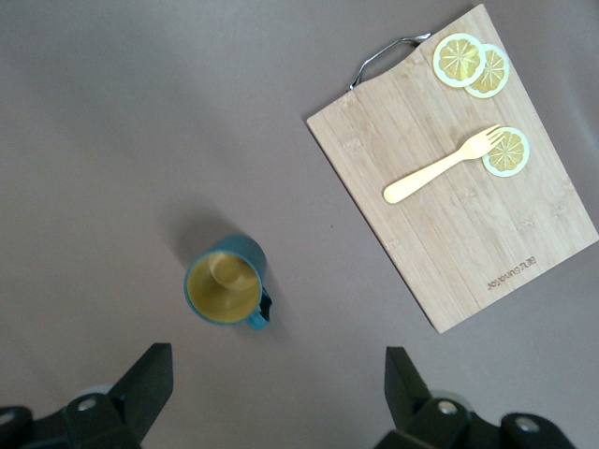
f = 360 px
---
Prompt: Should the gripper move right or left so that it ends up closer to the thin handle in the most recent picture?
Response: right

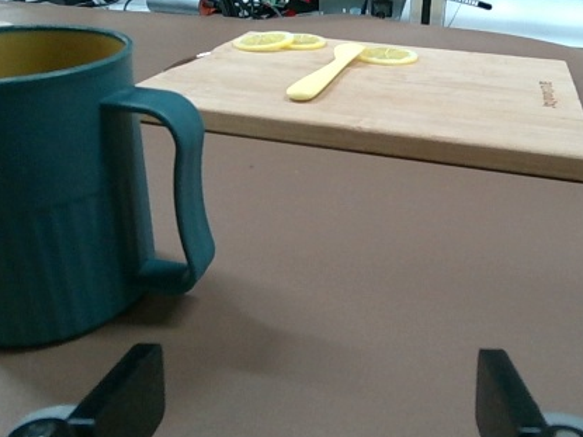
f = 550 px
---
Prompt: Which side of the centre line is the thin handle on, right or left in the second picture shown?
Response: left

